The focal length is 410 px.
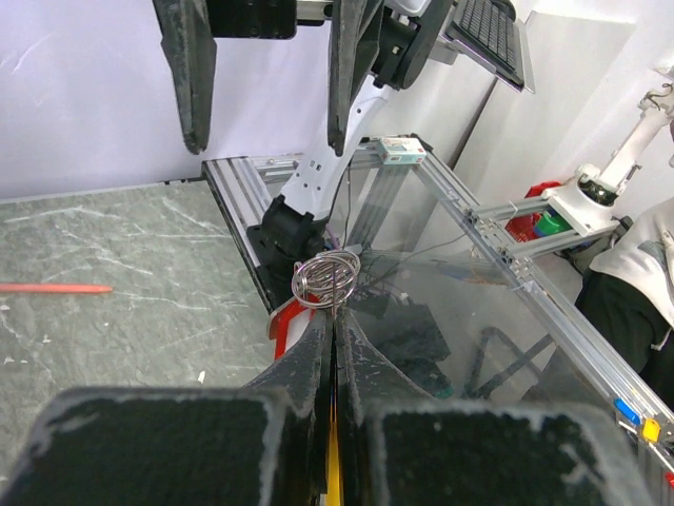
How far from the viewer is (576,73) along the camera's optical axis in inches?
59.79

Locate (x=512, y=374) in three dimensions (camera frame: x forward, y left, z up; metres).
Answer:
(0.753, -0.323, -0.218)

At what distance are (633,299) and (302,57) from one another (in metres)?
0.831

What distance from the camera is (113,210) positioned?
2.190ft

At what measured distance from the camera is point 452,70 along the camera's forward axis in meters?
1.158

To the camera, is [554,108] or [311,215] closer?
[311,215]

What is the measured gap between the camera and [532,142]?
5.663ft

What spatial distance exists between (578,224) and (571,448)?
3.573ft

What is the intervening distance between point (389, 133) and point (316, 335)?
45.62 inches

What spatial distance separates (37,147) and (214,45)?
0.625 m

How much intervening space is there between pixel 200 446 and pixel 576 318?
0.922 metres

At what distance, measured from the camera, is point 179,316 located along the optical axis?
0.577 meters

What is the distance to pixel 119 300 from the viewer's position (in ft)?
1.862

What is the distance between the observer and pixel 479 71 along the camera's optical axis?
1.222 meters

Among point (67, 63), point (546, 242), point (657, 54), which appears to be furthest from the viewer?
point (657, 54)

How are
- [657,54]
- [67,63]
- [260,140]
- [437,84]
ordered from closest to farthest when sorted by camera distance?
[67,63]
[260,140]
[437,84]
[657,54]

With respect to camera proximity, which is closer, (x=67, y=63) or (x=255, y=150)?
(x=67, y=63)

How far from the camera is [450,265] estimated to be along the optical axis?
897 mm

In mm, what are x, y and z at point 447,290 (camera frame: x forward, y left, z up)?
(850, -228, -71)

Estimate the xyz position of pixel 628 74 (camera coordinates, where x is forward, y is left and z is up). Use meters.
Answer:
(1.735, -1.241, 0.771)

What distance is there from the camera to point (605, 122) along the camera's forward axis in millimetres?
1964

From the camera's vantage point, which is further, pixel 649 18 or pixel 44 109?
pixel 649 18

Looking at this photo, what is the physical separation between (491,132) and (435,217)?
2.342 feet
